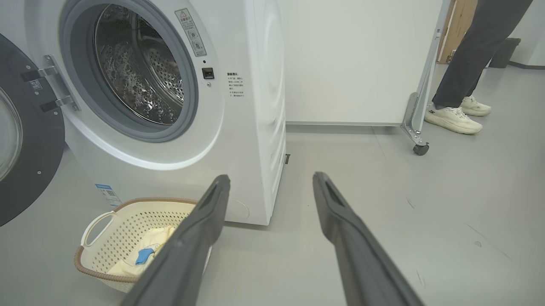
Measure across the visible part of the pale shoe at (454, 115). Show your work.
Physical span ~ 13.0 cm
Edge pixels: (450, 130), (458, 107)
Span in pixels = sqrt((458 - 450)**2 + (130 - 107)**2) = 24 px
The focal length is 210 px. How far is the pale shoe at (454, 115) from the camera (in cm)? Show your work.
Depth = focal length * physical span / span in pixels = 210 * 13.0 / 24 = 113.8 cm
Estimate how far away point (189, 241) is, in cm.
7.0
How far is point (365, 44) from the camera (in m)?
0.871
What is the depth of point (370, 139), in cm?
105.2
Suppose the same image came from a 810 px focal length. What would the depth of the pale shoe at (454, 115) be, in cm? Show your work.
Depth = focal length * physical span / span in pixels = 810 * 13.0 / 24 = 438.8 cm
